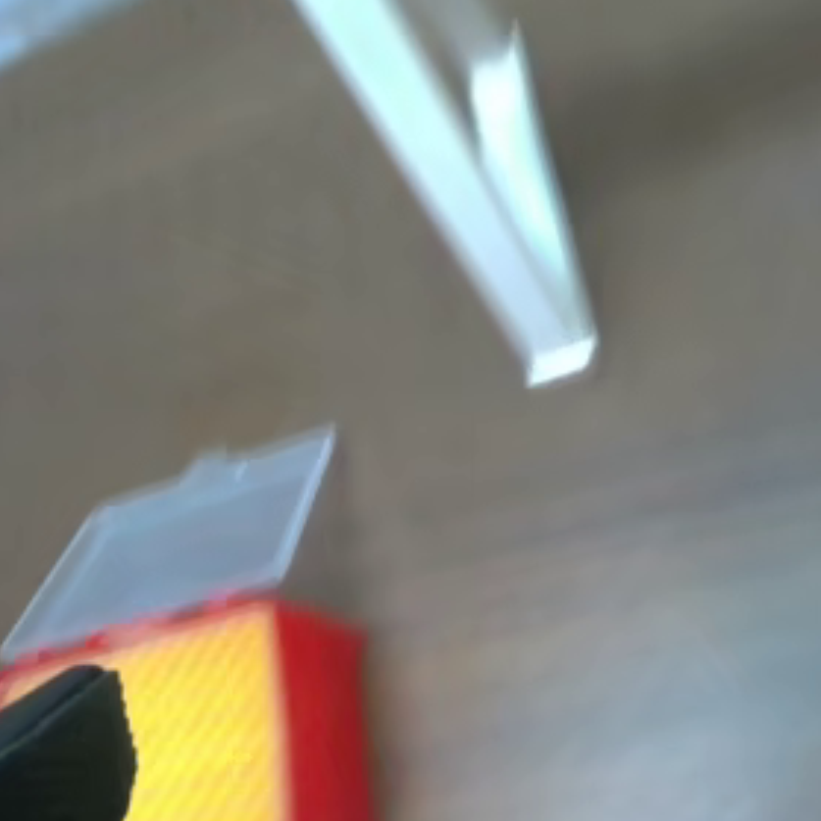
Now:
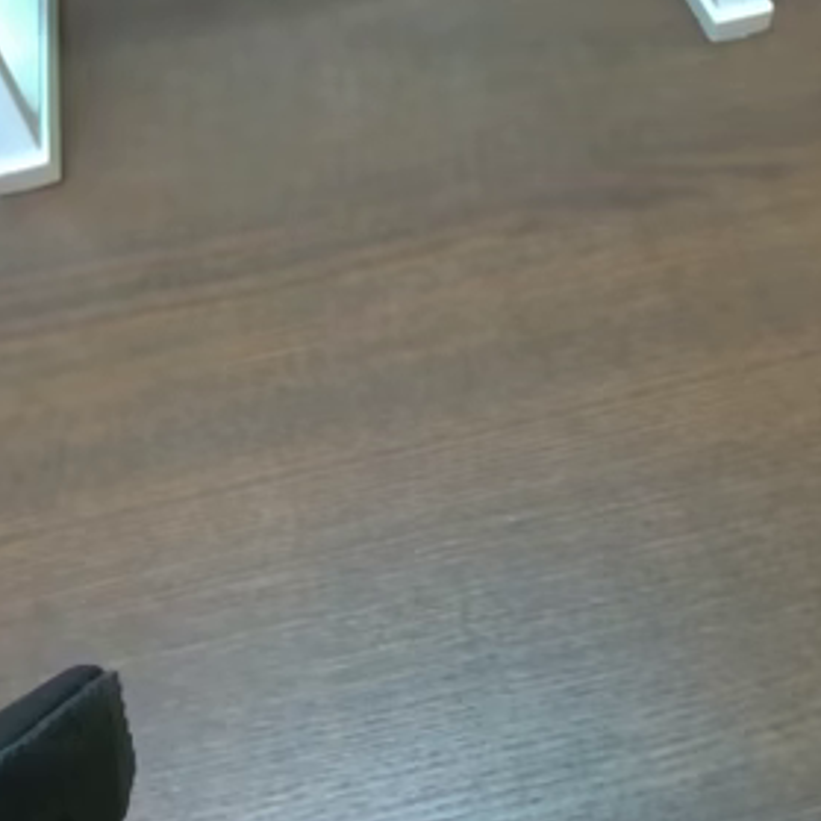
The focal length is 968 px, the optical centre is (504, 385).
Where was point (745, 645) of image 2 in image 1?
out of view
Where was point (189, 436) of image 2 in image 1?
[799, 672]
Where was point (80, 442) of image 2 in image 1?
[690, 674]
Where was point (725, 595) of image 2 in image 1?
out of view
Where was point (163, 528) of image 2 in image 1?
[794, 775]
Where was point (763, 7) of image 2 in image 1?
out of view
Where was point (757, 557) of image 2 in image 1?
out of view
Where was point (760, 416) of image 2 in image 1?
out of view
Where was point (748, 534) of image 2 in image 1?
out of view
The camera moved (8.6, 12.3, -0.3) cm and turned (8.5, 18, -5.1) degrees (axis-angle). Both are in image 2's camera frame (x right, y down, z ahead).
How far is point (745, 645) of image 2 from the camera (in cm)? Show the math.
Match in image 1: out of view, so can't triangulate
Depth: about 26.2 cm
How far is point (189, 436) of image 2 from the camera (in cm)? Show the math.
Match in image 1: (799, 672)
Lens distortion: small
Corrected for the turn = (799, 672) rotated by (-8.5, -18, 5.1) degrees = (460, 834)
Shift in y = 834 - 436 = 398 px
Pixels from centre = 834 - 385 = 449 px
Depth = (focal length * move down - pixels from centre * move ahead) / shift = (968 * 12.3 - 449 * (-0.3)) / 398 = (11906.4 - (-134.7)) / 398 = 12041.1 / 398 = 30.3 cm
